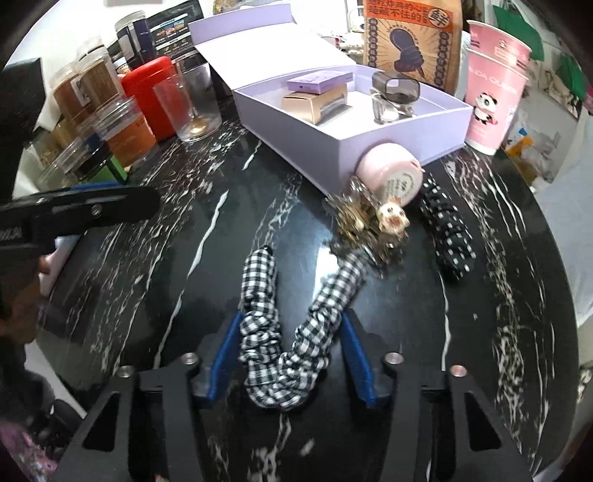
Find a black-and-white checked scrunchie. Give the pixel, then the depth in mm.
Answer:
[262, 349], 110 mm

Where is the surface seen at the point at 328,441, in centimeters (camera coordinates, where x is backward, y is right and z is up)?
(-8.8, 1.9, -9.9)

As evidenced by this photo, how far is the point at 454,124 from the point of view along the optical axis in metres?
0.17

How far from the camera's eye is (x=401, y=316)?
12.1 cm

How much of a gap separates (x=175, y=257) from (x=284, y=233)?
9.2 centimetres

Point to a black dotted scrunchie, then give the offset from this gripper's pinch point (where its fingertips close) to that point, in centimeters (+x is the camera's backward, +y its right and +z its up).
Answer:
(449,230), offset (0.8, 10.0, 5.1)

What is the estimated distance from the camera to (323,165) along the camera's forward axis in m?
0.16

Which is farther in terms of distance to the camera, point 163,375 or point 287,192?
point 287,192

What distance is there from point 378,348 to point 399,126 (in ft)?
0.50

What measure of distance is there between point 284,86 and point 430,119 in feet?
0.72

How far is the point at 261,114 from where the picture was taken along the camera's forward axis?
0.21 meters

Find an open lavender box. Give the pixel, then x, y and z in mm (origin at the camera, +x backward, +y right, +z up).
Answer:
(297, 141), at (-175, 4, 94)

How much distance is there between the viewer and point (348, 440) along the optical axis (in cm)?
8.7

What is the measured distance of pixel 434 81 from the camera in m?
0.22

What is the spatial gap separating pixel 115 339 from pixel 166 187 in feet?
0.58

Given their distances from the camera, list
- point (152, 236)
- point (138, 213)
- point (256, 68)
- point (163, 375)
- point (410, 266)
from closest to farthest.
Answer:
point (163, 375) → point (138, 213) → point (410, 266) → point (152, 236) → point (256, 68)

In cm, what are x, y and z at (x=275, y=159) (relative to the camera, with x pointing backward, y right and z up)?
(-22.4, -1.7, 9.7)

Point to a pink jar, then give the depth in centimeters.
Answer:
(393, 178), 13.4 centimeters

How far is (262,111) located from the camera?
0.669 feet

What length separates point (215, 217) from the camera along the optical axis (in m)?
0.19

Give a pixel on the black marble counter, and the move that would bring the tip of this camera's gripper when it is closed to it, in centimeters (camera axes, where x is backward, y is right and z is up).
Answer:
[185,260], offset (-3.8, -8.5, 3.1)
